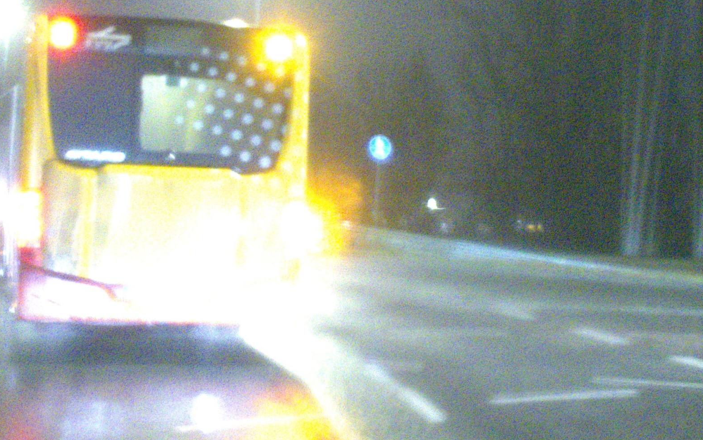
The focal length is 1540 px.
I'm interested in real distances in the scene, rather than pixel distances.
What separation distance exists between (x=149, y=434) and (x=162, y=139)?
8.05 feet

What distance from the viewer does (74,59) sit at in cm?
1274

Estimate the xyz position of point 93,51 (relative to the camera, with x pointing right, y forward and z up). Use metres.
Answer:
(-2.14, 12.73, 1.38)

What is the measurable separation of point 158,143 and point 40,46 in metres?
1.25

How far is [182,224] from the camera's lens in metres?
12.9

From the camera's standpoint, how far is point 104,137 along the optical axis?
12.8 m

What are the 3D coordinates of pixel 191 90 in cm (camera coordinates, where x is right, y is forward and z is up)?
(-134, 1286, 108)

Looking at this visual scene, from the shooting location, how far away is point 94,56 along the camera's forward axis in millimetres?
12722

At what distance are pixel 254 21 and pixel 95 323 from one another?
282cm

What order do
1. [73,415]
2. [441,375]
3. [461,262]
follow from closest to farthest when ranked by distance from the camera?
[73,415] → [441,375] → [461,262]

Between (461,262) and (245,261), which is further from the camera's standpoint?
(461,262)

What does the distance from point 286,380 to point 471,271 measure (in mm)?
16896

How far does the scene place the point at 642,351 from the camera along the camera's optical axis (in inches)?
652

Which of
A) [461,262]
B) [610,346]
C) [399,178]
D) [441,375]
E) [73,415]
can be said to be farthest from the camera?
[399,178]

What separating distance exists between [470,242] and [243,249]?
1884cm

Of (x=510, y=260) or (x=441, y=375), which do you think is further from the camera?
(x=510, y=260)

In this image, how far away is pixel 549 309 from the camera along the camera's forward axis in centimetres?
2188

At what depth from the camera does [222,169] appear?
13.0 m

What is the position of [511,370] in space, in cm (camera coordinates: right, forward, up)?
(147, 1420, -138)

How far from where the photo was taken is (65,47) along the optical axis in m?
12.7

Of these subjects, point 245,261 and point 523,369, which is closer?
point 245,261

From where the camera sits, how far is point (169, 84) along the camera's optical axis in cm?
1286

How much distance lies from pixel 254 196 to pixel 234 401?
177 centimetres
